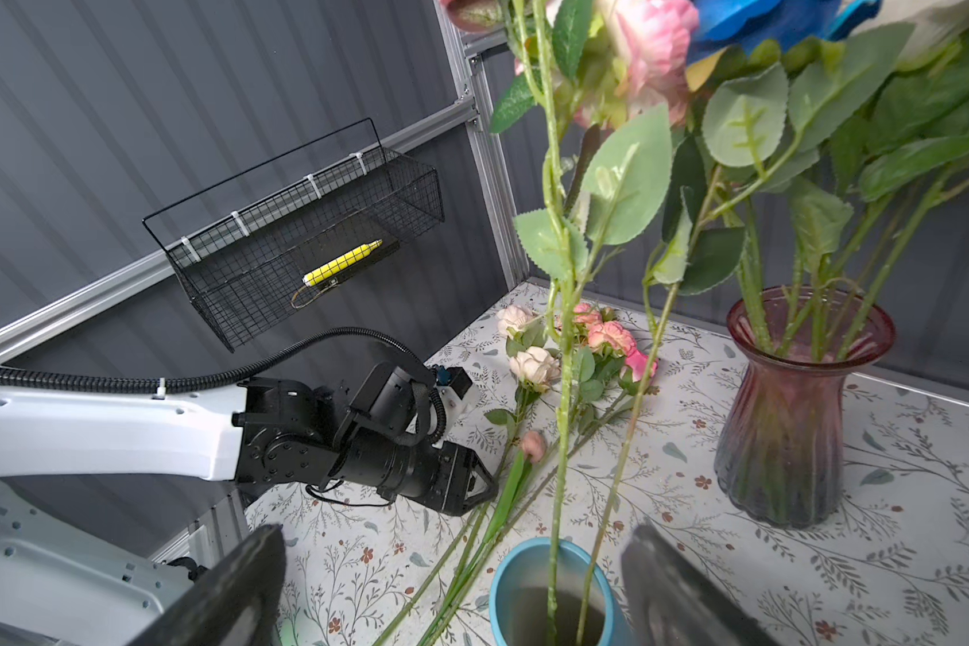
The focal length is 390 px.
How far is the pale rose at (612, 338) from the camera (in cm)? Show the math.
True size ≈ 6.7 cm
Edge pixels: (588, 338), (633, 338)
Size in the image = 633 - 588 = 45 px
Depth = focal length * true size / size in the image = 390 * 6.7 / 45 = 58.1 cm
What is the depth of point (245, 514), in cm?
64.8
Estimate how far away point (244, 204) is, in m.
0.603
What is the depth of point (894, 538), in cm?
36.0
